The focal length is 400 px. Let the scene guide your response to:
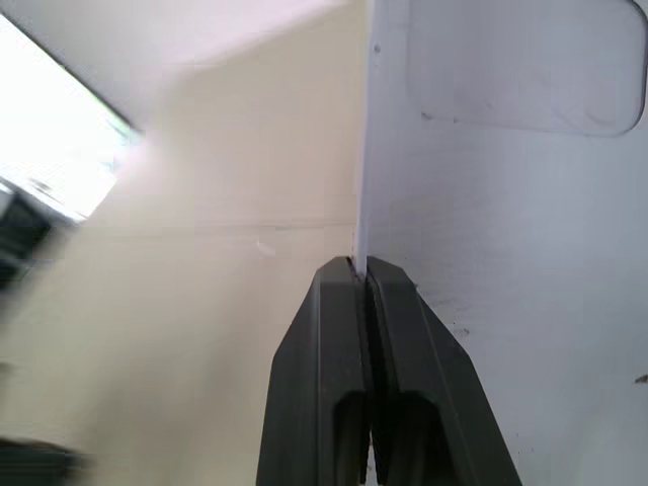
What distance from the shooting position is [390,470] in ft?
0.210

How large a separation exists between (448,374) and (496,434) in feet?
0.035

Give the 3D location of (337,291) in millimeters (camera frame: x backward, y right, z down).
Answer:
(-72, 3, 9)

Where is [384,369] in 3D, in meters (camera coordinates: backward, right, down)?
(-0.064, 0.011, 0.020)

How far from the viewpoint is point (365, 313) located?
7.3 cm

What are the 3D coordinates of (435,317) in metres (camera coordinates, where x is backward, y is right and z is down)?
(-0.081, 0.024, 0.015)

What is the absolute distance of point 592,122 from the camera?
0.415 ft

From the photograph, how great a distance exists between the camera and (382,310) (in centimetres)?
7.0

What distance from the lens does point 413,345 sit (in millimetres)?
66

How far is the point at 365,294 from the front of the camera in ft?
0.250

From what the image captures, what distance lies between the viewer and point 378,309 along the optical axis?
0.070 m

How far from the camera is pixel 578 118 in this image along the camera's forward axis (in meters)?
0.127

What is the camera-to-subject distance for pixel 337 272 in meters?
0.081
